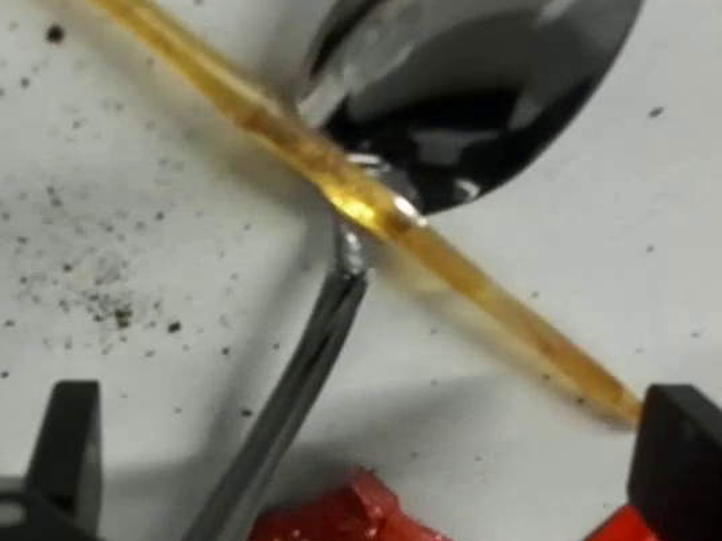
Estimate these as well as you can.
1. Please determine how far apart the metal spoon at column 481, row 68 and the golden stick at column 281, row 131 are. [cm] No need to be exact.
The metal spoon at column 481, row 68 and the golden stick at column 281, row 131 are 4 centimetres apart.
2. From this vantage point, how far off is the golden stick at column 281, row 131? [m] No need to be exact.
In this image, the depth of the golden stick at column 281, row 131 is roughly 0.16 metres.
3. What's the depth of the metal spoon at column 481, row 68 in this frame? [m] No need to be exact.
The metal spoon at column 481, row 68 has a depth from the camera of 0.14 metres.
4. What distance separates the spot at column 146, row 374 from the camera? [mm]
Measured from the camera, the spot at column 146, row 374 is 184 millimetres away.
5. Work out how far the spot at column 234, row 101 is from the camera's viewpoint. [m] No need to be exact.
The distance between the lens and the spot at column 234, row 101 is 0.16 metres.
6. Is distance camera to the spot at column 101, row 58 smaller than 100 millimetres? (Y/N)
N
